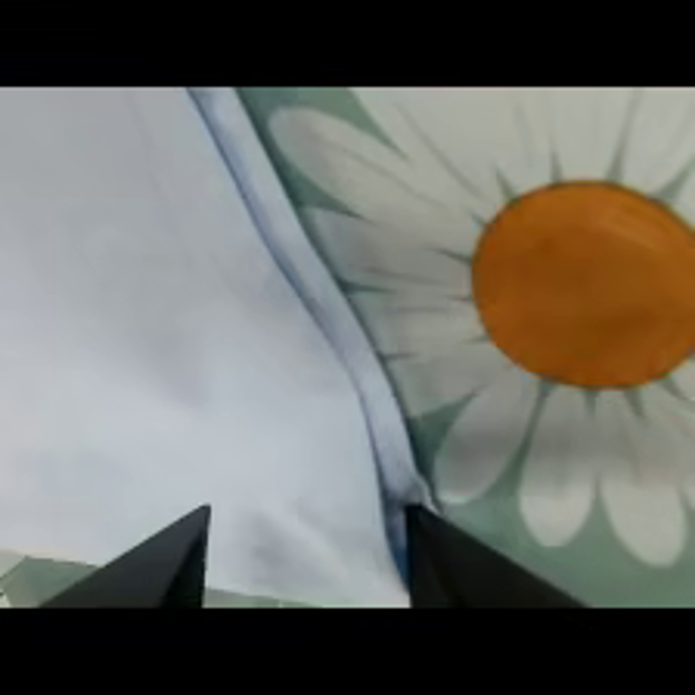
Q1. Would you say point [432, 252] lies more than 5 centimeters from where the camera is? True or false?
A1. True.

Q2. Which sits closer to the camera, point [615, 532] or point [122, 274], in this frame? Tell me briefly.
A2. That's point [615, 532].

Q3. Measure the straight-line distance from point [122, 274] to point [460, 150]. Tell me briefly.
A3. Around 9.1 centimeters.

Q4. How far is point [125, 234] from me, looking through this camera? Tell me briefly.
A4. Somewhere near 16.0 centimeters.

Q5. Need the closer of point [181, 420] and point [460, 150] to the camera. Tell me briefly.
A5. Point [460, 150], by the look of it.

